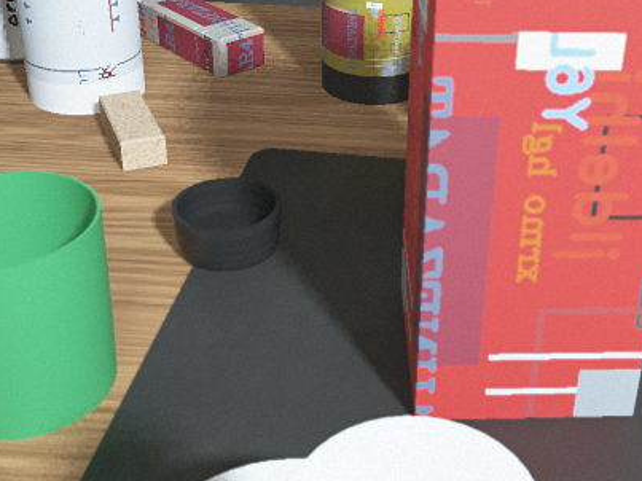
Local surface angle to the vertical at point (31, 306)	1°
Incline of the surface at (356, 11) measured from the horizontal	90°
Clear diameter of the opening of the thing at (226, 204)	4cm
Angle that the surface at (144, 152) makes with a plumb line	0°
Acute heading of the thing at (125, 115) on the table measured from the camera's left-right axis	69°
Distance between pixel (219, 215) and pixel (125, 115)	8cm
